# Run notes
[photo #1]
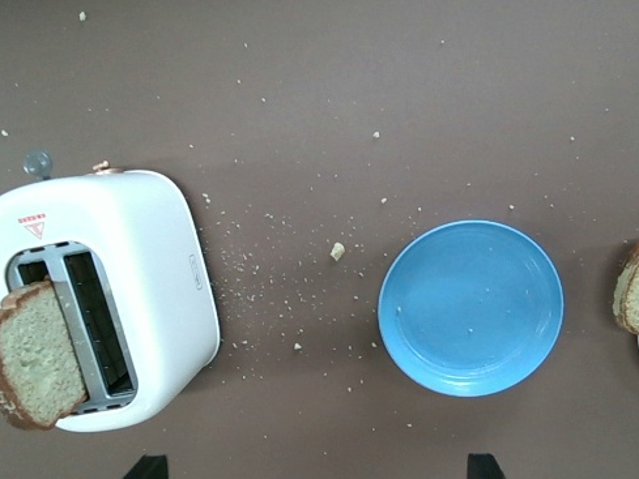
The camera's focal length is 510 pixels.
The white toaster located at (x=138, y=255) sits 435 mm from the camera.
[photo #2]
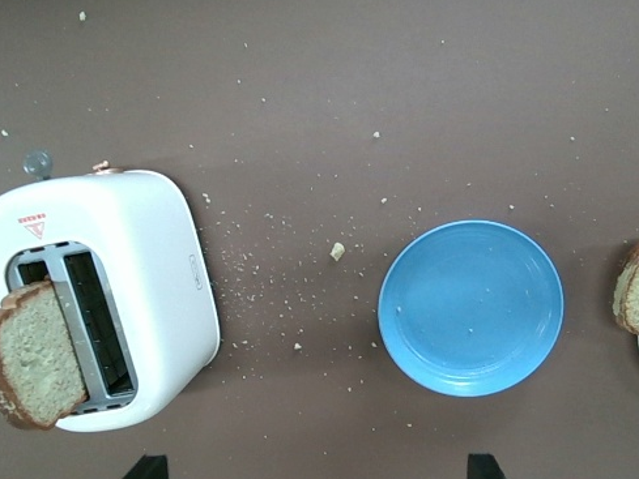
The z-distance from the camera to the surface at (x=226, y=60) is 544 mm.
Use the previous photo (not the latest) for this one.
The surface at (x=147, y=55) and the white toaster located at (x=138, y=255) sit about 239 mm from each other.
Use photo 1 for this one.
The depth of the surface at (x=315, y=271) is 566 mm.
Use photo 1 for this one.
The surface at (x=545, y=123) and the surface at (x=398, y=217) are 178 mm apart.
